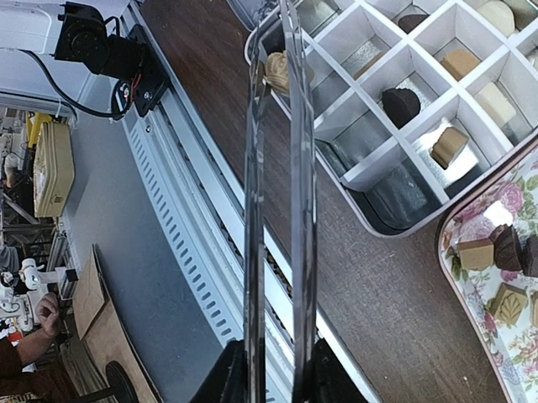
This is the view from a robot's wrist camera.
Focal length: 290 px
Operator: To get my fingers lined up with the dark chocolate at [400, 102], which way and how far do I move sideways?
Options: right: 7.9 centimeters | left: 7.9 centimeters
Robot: right: 7.9 centimeters
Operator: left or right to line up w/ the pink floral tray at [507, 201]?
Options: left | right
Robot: right
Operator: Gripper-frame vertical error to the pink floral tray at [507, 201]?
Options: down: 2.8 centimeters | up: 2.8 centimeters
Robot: up: 2.8 centimeters
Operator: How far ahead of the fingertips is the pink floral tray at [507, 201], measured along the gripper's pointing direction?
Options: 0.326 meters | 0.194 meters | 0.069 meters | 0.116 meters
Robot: 0.069 meters
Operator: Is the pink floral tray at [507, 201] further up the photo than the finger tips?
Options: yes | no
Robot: yes
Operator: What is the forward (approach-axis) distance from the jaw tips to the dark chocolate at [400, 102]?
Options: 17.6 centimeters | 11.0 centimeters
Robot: 11.0 centimeters
